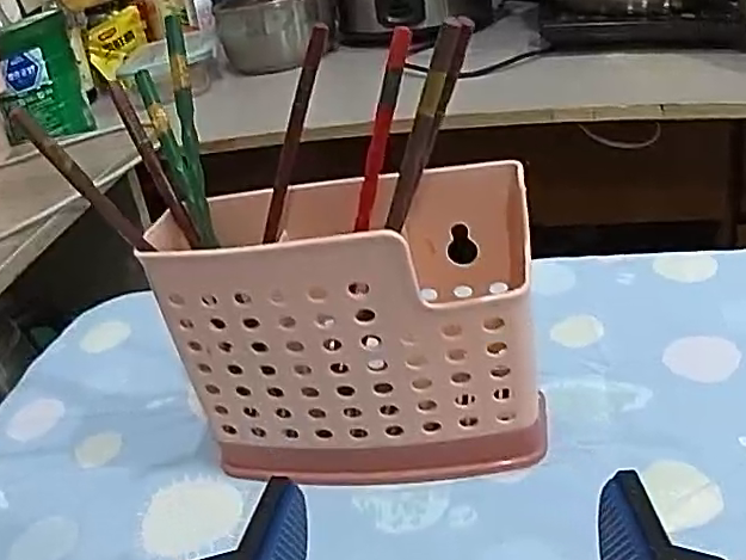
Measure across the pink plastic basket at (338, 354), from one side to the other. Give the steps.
Actual size ≈ 15.9 cm
Edge pixels: (328, 182), (362, 482)
Size in the image = √((362 − 328)² + (482 − 182)²) = 302 px
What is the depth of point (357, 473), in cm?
39.0
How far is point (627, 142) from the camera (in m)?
0.848
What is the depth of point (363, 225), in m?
0.364
